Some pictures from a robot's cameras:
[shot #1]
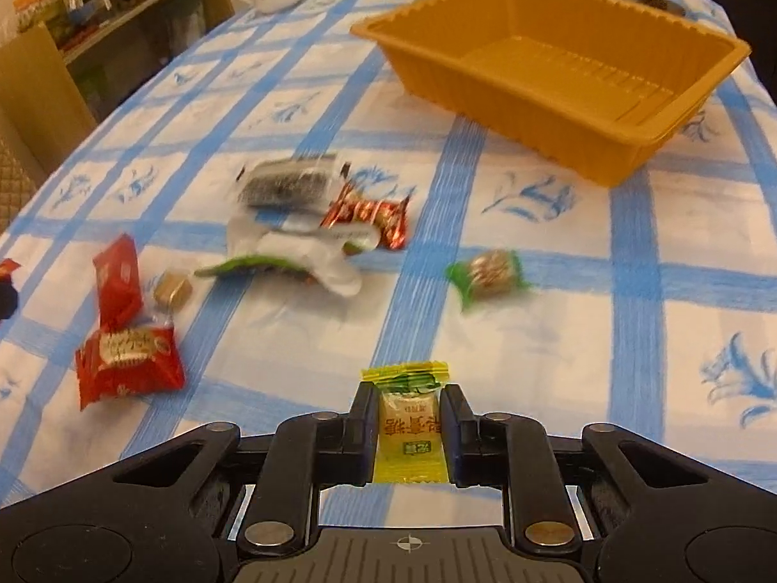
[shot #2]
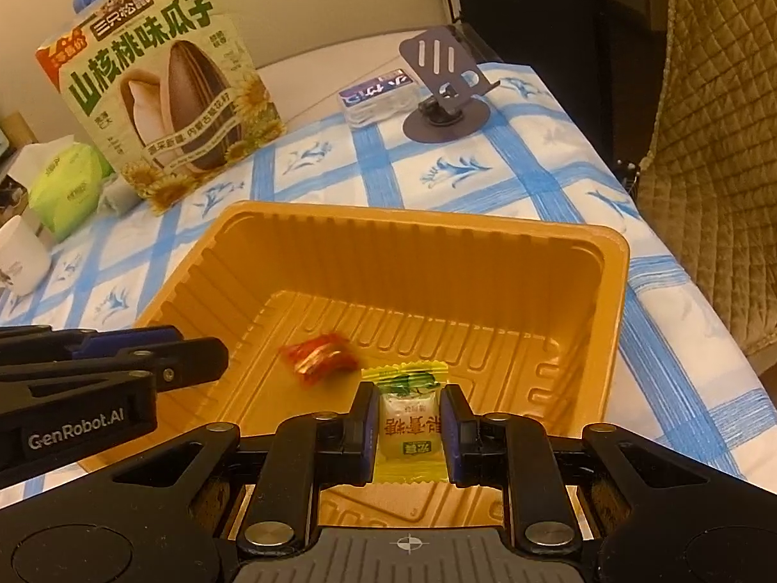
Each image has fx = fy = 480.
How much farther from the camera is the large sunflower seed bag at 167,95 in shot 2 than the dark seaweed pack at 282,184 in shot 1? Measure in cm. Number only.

12.3

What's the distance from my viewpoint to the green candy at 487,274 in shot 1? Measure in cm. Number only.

24.4

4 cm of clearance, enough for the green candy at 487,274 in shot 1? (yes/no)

yes

